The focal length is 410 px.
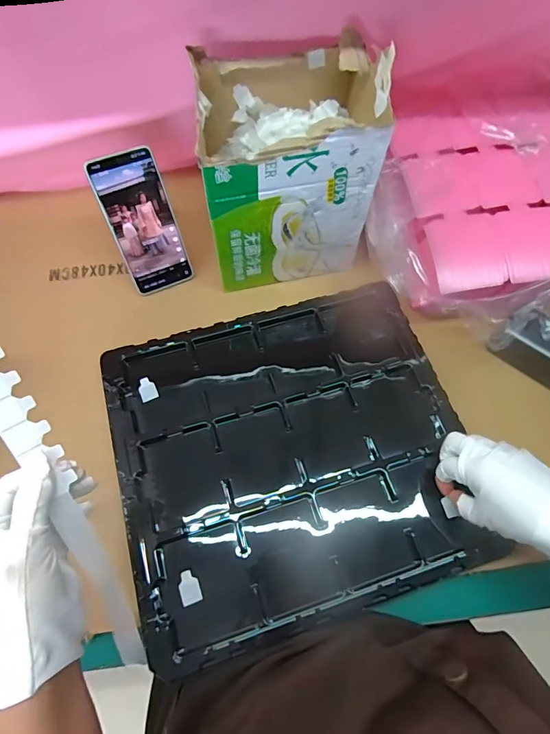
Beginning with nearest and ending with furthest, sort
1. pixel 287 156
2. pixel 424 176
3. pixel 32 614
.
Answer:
pixel 32 614 → pixel 287 156 → pixel 424 176

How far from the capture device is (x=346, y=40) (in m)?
0.424

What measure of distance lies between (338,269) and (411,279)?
102 mm

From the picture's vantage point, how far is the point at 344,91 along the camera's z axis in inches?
19.22

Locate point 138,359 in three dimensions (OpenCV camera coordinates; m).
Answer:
(-0.164, -0.009, 0.497)

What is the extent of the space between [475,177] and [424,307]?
171mm

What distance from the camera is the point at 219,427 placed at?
467 millimetres

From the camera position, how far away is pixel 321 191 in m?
0.438

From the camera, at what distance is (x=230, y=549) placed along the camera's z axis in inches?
16.36

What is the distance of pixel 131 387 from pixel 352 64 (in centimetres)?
42.0

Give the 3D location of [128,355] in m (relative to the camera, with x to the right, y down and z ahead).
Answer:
(-0.173, -0.013, 0.490)

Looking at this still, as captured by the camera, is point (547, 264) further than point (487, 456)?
Yes

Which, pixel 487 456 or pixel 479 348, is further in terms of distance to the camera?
pixel 479 348

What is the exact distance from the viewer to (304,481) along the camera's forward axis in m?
0.444

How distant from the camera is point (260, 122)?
0.470m

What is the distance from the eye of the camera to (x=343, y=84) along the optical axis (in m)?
0.481

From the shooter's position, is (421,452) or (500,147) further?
(500,147)

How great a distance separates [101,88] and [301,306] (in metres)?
0.382

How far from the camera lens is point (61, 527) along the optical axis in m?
0.297

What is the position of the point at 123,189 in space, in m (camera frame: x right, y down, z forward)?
(-0.177, -0.207, 0.484)

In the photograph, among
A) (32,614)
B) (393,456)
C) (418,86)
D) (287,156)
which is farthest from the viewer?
(418,86)

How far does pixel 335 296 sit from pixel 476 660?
389 millimetres

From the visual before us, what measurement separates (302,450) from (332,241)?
259mm
